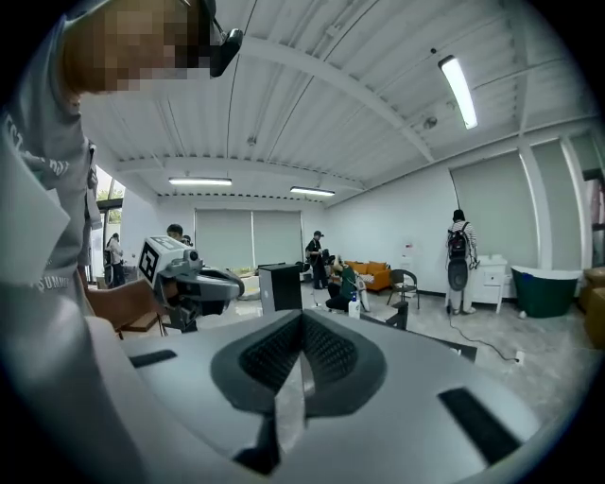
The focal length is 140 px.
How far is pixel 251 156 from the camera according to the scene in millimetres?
2160

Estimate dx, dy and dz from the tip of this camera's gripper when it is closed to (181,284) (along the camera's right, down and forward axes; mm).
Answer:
(-188, 19, 73)

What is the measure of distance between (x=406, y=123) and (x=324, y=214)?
4045 mm

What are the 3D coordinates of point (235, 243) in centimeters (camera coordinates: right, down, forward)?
(-201.8, 13.4, 400.3)

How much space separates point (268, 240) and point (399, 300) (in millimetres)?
3830

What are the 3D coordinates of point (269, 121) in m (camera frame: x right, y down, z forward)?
(-0.423, -1.464, 1.460)

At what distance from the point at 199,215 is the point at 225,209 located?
76.4 cm

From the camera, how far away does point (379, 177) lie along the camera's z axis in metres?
3.066

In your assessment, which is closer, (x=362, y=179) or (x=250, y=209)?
(x=362, y=179)

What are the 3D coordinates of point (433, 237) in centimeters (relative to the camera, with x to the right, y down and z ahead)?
(254.9, -2.3, 224.4)

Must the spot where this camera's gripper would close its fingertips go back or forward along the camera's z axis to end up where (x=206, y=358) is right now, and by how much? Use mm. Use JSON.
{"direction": "back", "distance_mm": 60}

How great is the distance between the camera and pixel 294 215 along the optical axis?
4929mm

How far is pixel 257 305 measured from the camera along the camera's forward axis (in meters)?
2.856

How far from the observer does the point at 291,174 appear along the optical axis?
262.0cm

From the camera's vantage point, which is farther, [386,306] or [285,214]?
[285,214]

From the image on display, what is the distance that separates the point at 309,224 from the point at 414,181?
3.402m

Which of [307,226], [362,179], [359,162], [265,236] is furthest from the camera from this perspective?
[307,226]

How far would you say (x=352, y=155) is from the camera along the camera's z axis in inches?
91.22

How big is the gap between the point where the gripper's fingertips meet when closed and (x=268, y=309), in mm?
1541

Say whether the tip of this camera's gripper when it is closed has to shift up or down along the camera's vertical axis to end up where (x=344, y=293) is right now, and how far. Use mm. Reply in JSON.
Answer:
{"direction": "down", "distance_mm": 849}

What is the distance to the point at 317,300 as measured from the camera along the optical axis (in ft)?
10.092

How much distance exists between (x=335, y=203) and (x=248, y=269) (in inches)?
137.78

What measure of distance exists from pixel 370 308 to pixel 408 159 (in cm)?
302.8

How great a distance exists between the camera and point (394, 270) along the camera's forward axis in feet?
7.698

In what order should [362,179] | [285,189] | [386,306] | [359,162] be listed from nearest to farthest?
[386,306], [359,162], [362,179], [285,189]

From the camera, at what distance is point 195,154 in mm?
1765
